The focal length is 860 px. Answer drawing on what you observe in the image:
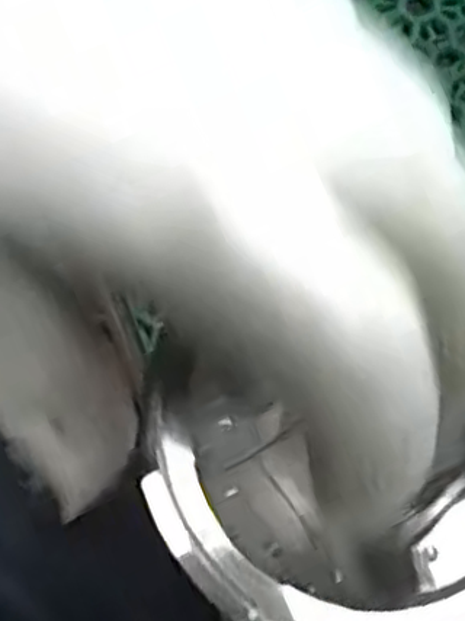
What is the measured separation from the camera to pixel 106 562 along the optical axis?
1.278 feet

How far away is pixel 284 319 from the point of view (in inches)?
4.04

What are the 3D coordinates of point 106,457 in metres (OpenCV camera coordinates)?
(-0.021, 0.024, 0.148)

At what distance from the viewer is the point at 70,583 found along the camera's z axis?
15.24 inches

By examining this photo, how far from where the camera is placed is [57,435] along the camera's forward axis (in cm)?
14.0

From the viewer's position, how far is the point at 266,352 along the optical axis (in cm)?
10.6

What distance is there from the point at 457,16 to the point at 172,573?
0.848 feet

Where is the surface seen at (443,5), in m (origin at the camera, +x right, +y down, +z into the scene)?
(0.071, -0.102, 0.275)

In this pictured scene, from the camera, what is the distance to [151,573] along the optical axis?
15.34 inches

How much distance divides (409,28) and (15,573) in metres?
0.275

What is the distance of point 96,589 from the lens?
38.7cm

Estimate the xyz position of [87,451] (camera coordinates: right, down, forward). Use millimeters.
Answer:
(-23, 22, 145)

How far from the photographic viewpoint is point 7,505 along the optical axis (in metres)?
0.390

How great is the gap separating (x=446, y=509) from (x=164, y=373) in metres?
0.060

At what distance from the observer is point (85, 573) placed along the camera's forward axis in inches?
15.28
